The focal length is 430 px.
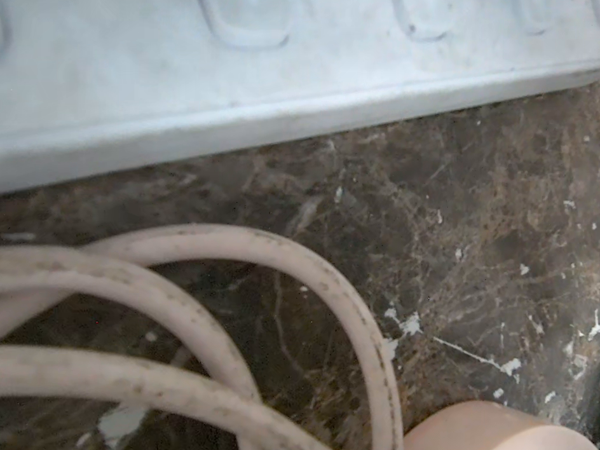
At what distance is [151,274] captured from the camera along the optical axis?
89mm

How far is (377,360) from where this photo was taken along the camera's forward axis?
9.6 cm

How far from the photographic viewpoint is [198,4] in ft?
0.261

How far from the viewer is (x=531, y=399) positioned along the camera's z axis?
0.141 metres

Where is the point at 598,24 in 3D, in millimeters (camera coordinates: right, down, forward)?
(98, -63, 127)

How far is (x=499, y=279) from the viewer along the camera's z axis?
140 mm

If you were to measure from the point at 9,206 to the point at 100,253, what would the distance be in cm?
1.8

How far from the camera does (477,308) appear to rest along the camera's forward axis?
5.32 inches

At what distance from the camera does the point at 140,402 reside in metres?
0.084

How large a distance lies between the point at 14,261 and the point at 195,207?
35 millimetres

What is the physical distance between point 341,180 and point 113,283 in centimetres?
6.0

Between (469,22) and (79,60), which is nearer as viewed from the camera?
(79,60)

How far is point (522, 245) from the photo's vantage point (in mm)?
147

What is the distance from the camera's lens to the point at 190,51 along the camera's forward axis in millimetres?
78

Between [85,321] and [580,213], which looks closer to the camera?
[85,321]

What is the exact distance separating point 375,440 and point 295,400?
0.083 feet

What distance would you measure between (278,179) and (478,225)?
0.072 metres

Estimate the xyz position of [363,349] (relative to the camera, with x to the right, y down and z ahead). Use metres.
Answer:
(0.015, 0.027, 0.097)

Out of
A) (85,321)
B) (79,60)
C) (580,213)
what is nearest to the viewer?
(79,60)

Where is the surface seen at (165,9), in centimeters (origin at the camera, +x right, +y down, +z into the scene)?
(-2.0, -3.2, 7.7)

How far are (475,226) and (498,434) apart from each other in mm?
64

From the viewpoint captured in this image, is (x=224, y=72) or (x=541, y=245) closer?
(x=224, y=72)

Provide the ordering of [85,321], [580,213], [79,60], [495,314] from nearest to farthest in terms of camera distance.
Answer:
[79,60] → [85,321] → [495,314] → [580,213]
